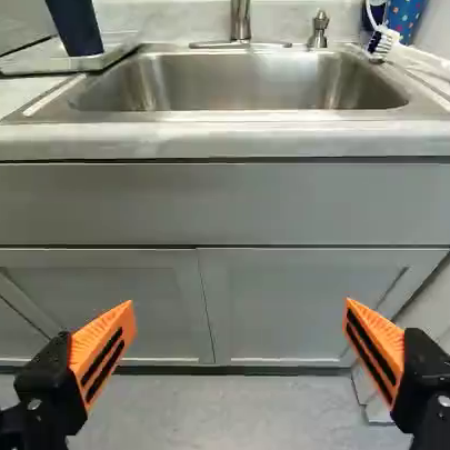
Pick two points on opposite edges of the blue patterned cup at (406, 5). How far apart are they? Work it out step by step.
Physical span ≈ 8.4 cm
Edge pixels: (388, 1), (424, 9)
Span in pixels = √((424 − 388)² + (9 − 1)²) = 37 px
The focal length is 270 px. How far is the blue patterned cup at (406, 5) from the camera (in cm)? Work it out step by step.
Depth = focal length × physical span ÷ span in pixels = 270 × 8.4 ÷ 37 = 61.3 cm
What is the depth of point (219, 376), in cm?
96.4
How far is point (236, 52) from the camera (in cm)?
65.0
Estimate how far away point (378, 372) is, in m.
0.13
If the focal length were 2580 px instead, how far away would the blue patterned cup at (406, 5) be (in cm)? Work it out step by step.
Depth = focal length × physical span ÷ span in pixels = 2580 × 8.4 ÷ 37 = 585.7 cm
